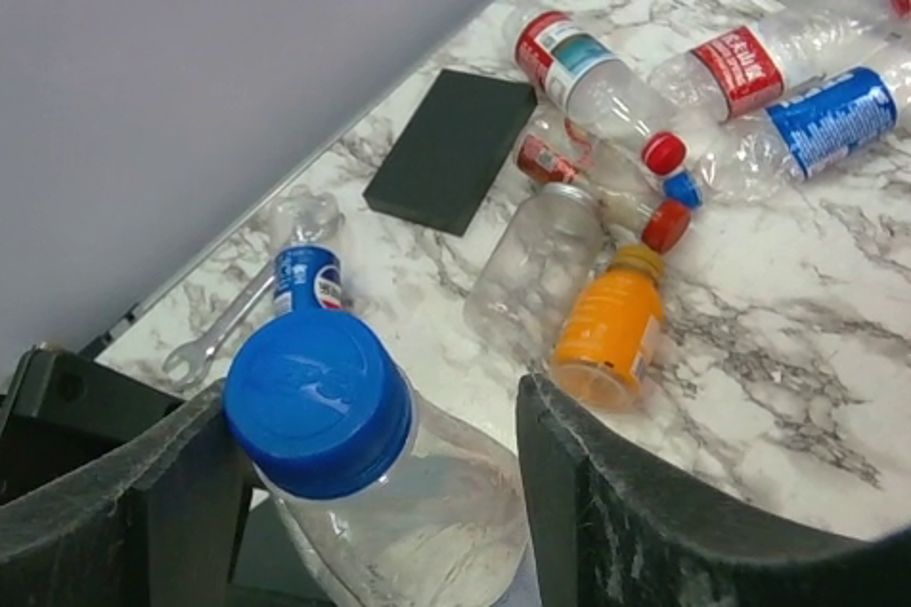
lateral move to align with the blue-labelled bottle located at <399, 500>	0.3 cm right
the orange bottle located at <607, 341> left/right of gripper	right
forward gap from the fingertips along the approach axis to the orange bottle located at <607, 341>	21.8 cm
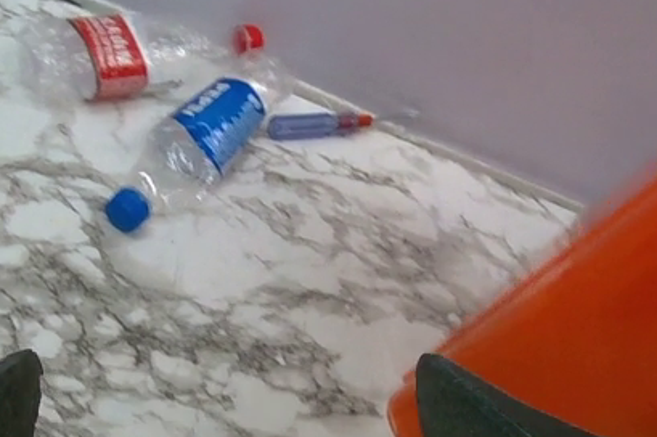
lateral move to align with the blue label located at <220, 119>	2.2 cm left
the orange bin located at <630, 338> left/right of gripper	right
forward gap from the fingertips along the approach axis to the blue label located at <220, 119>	36.0 cm
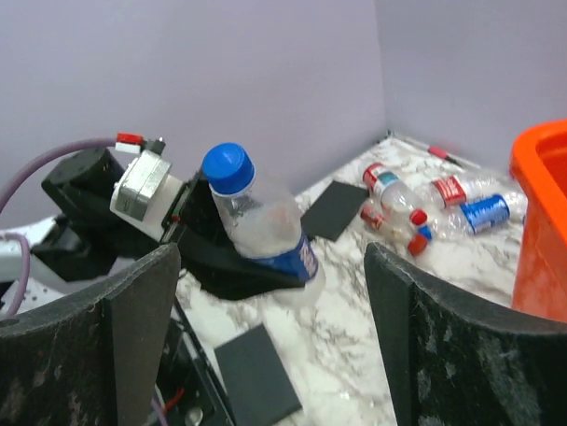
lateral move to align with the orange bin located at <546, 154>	24.4 cm right
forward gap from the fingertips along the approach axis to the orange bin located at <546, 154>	16.4 cm
